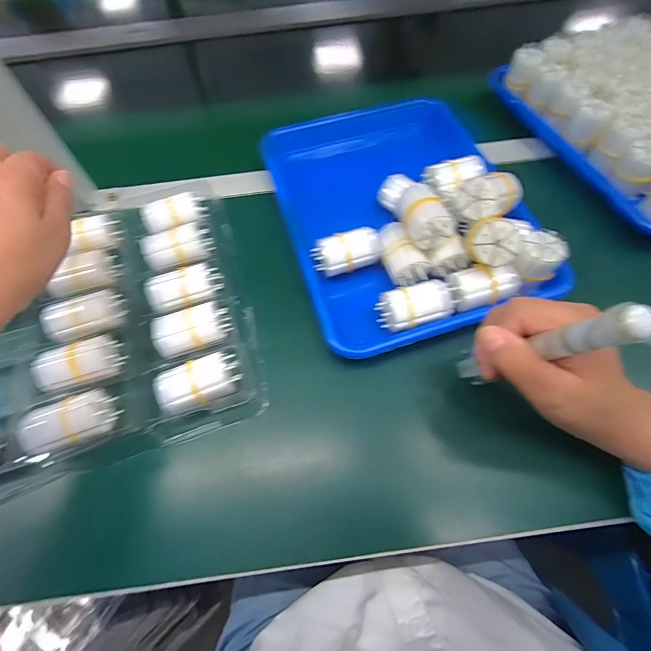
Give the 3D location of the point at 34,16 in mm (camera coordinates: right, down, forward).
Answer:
(-1133, -1204, 1385)

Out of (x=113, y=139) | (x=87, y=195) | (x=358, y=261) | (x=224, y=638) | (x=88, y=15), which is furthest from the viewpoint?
(x=88, y=15)

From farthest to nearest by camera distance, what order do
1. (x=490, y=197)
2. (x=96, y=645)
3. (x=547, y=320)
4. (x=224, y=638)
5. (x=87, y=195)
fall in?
(x=96, y=645) > (x=87, y=195) > (x=224, y=638) > (x=490, y=197) > (x=547, y=320)

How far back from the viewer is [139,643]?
0.608 m

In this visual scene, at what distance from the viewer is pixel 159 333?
32.3 cm

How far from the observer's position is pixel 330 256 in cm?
35.8

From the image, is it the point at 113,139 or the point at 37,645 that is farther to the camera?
the point at 113,139

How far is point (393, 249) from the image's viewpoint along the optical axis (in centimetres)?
35.2

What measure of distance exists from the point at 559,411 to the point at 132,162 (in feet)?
5.226

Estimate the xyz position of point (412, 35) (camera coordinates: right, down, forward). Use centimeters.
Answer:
(33.5, -111.8, 137.2)

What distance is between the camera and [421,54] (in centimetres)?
139.1

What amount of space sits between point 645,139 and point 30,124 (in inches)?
25.30

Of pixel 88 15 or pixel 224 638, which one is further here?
pixel 88 15

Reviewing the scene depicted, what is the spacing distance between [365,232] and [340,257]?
37mm

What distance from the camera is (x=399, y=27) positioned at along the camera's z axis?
1.377 metres

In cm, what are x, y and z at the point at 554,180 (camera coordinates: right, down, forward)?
(29.4, -18.7, 45.7)

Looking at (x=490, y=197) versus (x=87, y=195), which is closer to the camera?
(x=490, y=197)

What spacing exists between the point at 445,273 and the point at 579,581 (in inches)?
23.21

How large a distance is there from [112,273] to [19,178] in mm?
154

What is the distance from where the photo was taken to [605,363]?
21.1 cm

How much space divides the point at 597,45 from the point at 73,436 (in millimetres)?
757

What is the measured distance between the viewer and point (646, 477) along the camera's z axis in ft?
0.817

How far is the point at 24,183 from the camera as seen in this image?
23.8 cm
